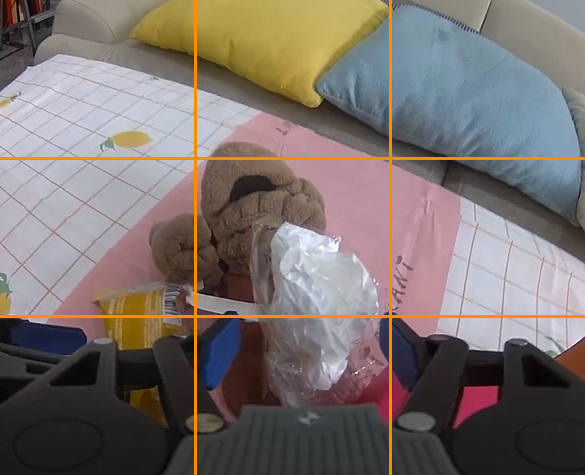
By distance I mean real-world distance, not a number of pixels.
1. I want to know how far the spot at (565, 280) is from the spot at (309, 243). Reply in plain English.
It comes to 383 mm.
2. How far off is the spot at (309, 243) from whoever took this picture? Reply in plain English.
I'd say 154 mm.
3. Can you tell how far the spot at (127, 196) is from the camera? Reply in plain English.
Close to 352 mm.
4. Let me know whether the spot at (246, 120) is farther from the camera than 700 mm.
no
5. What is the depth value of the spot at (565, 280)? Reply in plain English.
The spot at (565, 280) sits about 347 mm away.
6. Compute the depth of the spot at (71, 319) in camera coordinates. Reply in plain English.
I'd estimate 254 mm.
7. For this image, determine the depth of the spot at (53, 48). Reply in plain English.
673 mm or so.
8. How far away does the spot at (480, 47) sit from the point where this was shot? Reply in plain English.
Its depth is about 519 mm.
